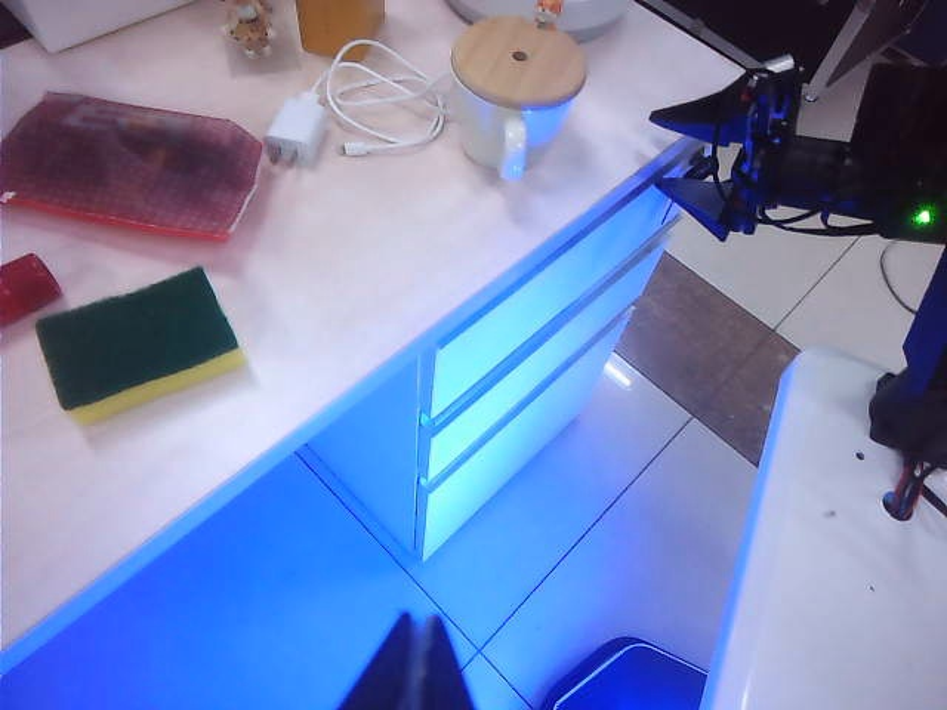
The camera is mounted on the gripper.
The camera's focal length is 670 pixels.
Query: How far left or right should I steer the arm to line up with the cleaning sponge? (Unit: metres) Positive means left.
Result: 0.207
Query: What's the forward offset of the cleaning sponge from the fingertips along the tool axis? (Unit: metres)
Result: 0.296
